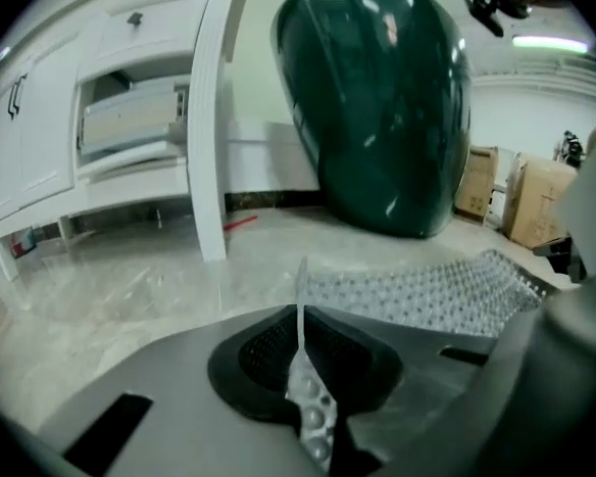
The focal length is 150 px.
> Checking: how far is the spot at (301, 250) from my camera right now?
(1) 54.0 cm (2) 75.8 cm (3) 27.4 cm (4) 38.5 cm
(4) 38.5 cm
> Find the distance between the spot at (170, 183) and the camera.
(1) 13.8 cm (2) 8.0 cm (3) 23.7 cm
(3) 23.7 cm
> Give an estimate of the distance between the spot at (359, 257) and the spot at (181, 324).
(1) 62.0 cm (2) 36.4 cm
(2) 36.4 cm
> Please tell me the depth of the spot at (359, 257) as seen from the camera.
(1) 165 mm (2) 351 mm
(2) 351 mm
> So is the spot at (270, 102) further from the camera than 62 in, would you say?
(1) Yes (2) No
(2) No
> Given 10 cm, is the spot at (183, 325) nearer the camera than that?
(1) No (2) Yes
(1) No
